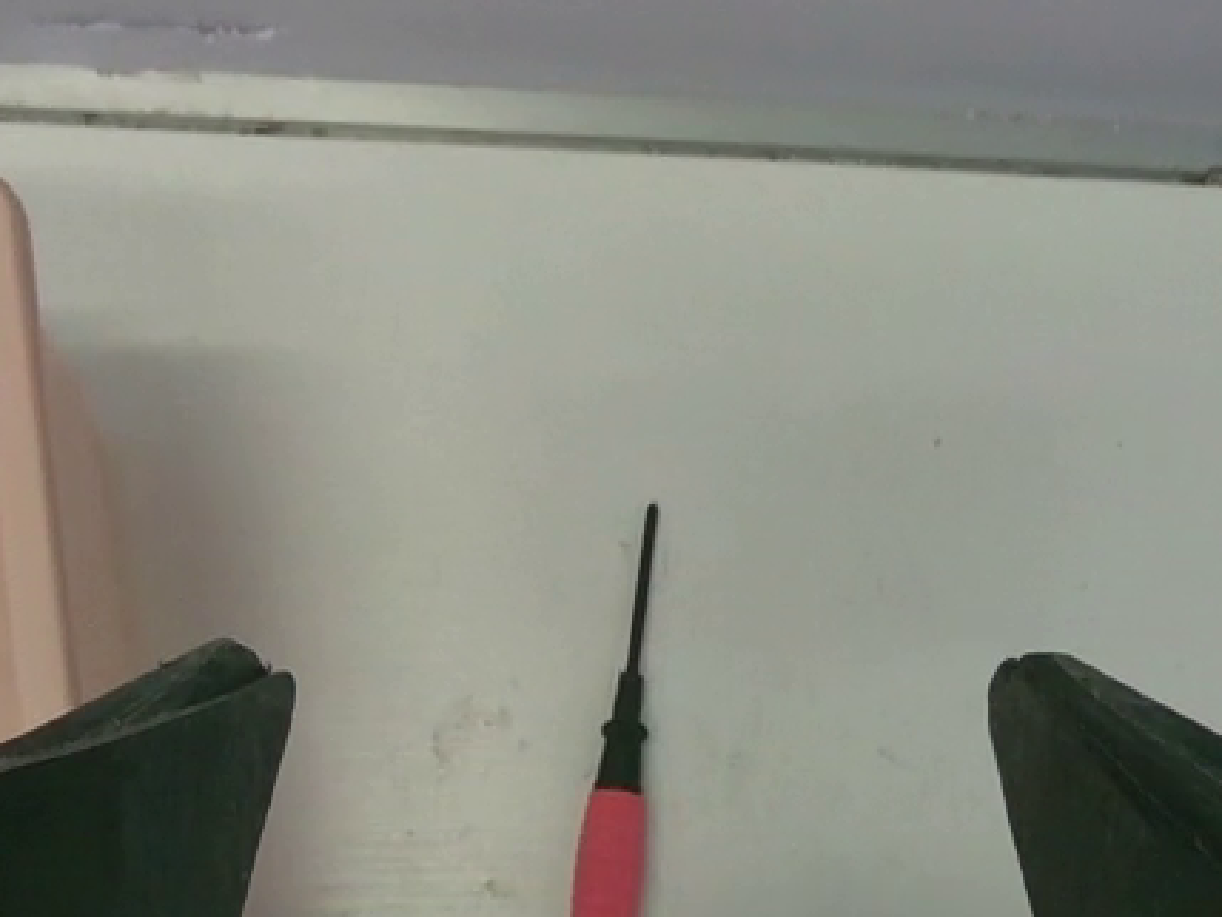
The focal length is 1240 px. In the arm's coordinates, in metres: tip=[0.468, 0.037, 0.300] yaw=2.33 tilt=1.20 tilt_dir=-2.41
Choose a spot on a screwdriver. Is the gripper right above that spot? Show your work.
Screwdriver: at (602, 912)
Where the gripper would land: (583, 833)
Offset right in the image ≈ 0.006 m
Offset up in the image ≈ -0.025 m
Image right, in the arm's axes = (cos(yaw), sin(yaw)) = (cos(2.33), sin(2.33)) = (-0.688, 0.725)
Image up, in the arm's axes = (-sin(yaw), cos(yaw)) = (-0.725, -0.688)
Move = offset right × image right + offset up × image up = 0.006 × (-0.688, 0.725) + (-0.025) × (-0.725, -0.688) = (0.014, 0.022) m
Goal = tip + move = (0.468, 0.037) + (0.014, 0.022) = (0.482, 0.059) m
Length of the move = √(0.014² + 0.022²) = 0.026 m
Lined up (within 0.02 m)? 0.026 ≥ 0.02, so no
